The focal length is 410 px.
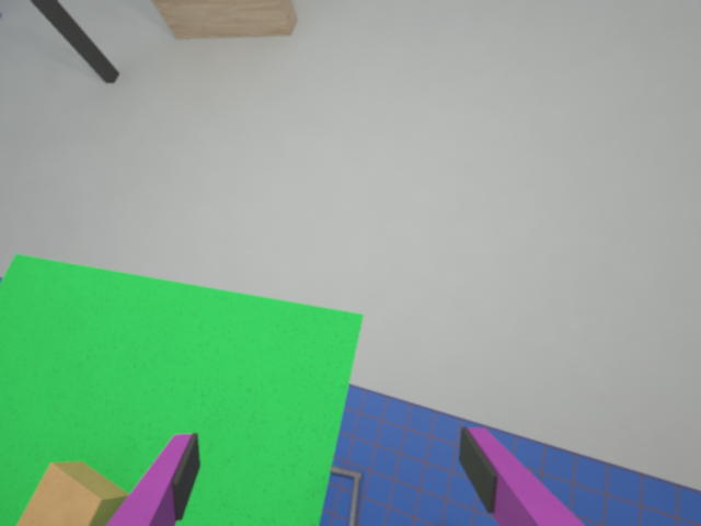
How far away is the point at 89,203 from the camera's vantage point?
1572mm

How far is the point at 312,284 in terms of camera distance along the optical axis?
1241 millimetres

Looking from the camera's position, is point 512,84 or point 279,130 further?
point 279,130

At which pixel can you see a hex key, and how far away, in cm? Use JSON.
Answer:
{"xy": [355, 489], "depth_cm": 27.4}

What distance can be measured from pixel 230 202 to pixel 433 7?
1.074 m

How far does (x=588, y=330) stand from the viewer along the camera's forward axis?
1.058 m

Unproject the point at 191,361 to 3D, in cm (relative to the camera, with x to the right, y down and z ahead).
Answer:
(-13.6, 8.4, 33.6)

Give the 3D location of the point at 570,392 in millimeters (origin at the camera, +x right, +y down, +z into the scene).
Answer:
(503, 301, 1011)

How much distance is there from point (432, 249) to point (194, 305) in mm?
939

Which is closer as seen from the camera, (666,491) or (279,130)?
(666,491)

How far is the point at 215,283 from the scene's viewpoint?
1308mm

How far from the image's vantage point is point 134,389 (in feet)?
1.100

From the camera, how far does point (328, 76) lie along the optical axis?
5.171ft

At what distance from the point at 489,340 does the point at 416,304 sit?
201 mm

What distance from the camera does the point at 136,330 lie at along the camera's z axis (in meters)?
0.358

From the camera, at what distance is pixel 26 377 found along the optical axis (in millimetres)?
360

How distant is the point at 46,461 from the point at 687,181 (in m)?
1.449
